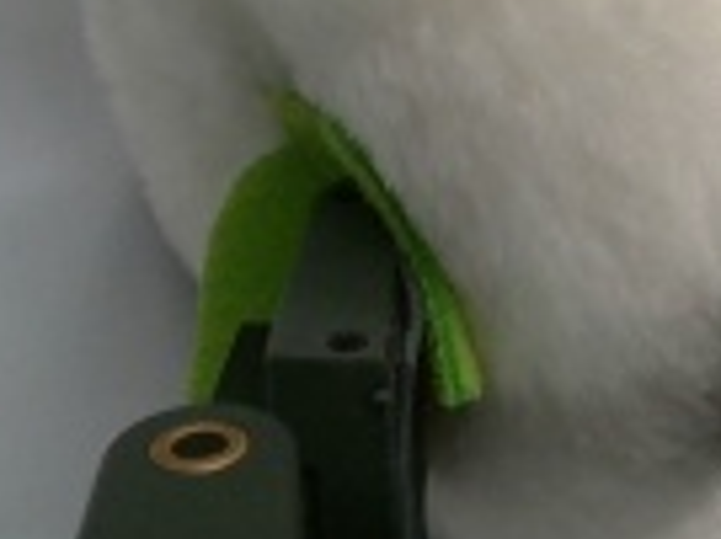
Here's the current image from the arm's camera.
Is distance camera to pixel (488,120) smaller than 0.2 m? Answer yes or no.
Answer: Yes.
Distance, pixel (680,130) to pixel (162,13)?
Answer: 0.045 m.
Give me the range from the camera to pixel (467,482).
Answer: 0.100 m.
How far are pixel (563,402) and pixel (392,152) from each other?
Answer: 0.024 m.
